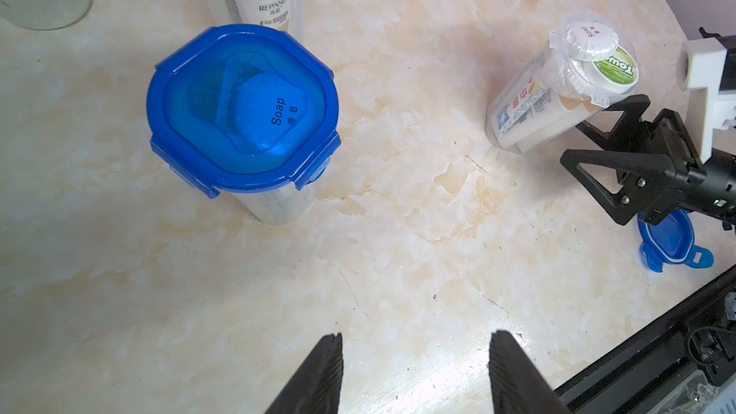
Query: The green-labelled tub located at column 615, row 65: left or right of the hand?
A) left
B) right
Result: B
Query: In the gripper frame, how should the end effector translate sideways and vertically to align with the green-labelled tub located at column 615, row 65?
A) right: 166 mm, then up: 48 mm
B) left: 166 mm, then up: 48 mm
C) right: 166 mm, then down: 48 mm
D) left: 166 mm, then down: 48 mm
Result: A
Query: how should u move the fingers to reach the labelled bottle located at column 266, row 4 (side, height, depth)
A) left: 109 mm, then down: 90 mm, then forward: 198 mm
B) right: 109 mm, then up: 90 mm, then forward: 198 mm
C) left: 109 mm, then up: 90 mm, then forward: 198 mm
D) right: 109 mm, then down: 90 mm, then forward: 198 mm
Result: C
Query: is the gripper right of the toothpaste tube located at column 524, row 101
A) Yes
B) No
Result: B
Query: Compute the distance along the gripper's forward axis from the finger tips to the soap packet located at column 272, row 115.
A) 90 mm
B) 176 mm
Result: A
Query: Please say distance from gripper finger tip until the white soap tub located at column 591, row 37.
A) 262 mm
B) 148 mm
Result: A
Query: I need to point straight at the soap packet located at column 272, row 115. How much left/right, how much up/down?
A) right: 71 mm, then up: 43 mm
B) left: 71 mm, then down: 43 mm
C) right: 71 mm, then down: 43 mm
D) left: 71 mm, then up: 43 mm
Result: D
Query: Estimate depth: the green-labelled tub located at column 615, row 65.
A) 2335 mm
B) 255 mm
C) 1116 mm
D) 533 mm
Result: B
